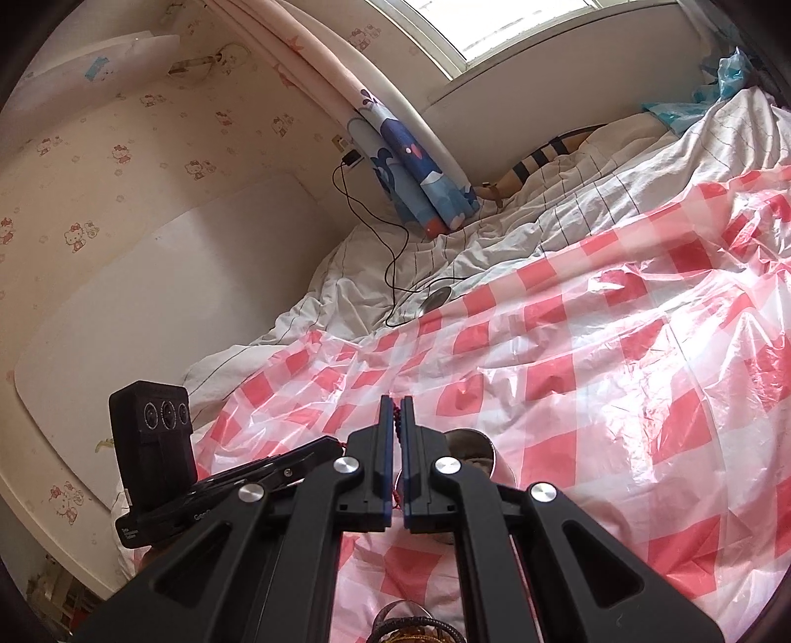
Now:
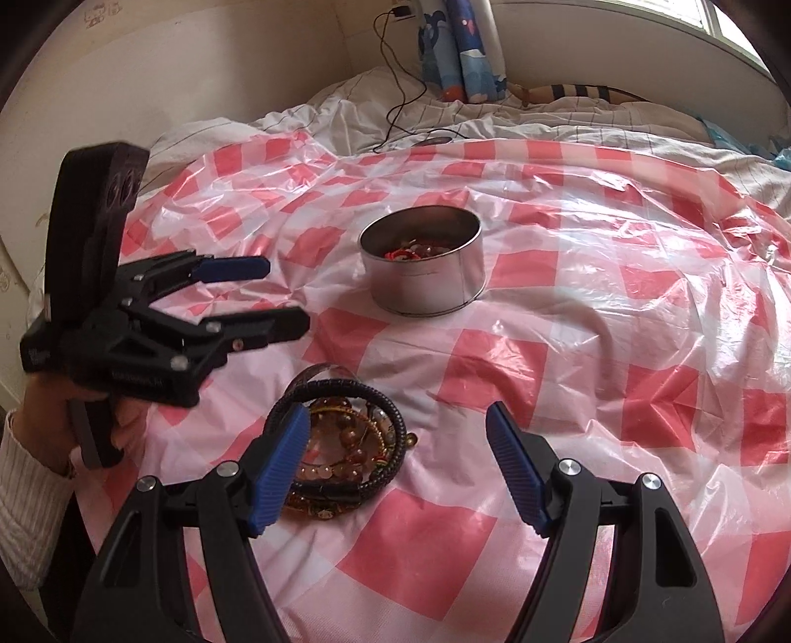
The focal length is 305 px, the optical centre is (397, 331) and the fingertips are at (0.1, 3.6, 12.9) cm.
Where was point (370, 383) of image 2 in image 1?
[436, 611]
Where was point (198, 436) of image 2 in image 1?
out of view
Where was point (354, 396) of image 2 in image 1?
[425, 625]
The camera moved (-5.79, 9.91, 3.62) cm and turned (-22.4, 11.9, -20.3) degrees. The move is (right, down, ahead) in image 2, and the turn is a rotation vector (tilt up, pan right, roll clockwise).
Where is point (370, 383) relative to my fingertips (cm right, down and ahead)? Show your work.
In image 1: (436, 611)
Lens distortion: too large to triangulate
Depth ≈ 19.3 cm
Right of the camera = (x - centre x) * depth / focal length = (370 - 397) * 19.3 / 305 = -1.7 cm
Down from the camera = (y - centre y) * depth / focal length = (383 - 331) * 19.3 / 305 = 3.3 cm
Offset = (right, down, depth) - fingertips = (-1.7, 3.3, 19.3) - (0.1, 3.6, 12.9) = (-1.8, -0.3, 6.4) cm
Is that point where the fingertips would close? no
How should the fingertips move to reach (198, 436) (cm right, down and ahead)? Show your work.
In image 1: out of view, so can't triangulate
Depth ≈ 17.5 cm
Right of the camera ≈ -14.2 cm
Down from the camera ≈ 7.5 cm
Offset = (right, down, depth) - fingertips = (-14.2, 7.5, 17.5) - (0.1, 3.6, 12.9) = (-14.3, 3.9, 4.6) cm
Is that point where the fingertips would close? no
